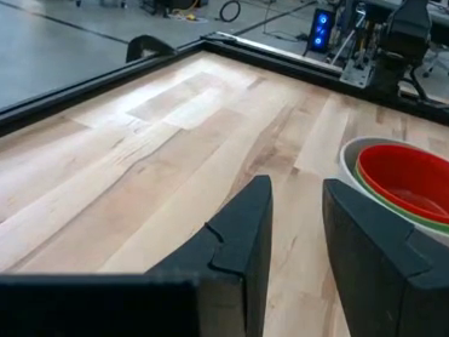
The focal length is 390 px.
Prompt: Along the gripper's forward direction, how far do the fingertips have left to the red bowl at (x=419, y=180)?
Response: Roughly 25.0 cm.

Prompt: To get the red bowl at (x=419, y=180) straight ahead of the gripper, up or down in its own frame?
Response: Down.

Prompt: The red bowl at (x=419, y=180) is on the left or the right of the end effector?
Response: Right.

